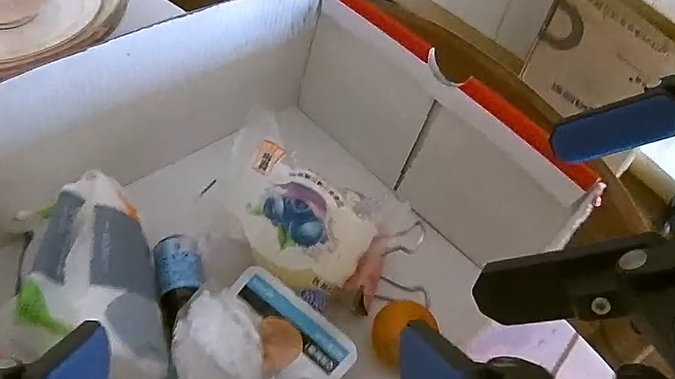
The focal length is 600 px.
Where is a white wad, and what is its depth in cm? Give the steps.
Pixel: (215, 333)
Opposite edges: (172, 349), (259, 334)
Size in pixels = √((259 - 172)² + (349 - 334)²) = 88 px
Real size ≈ 3.9 cm
Distance = focal length × real size / size in pixels = 600 × 3.9 / 88 = 26.6 cm
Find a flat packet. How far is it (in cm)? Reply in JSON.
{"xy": [252, 375], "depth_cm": 25.5}
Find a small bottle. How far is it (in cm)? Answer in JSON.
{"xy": [180, 268], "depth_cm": 29.4}
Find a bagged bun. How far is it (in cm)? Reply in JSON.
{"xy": [301, 224], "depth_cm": 28.9}
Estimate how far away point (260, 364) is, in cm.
25.8
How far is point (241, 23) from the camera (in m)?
0.34
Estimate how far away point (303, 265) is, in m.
0.29
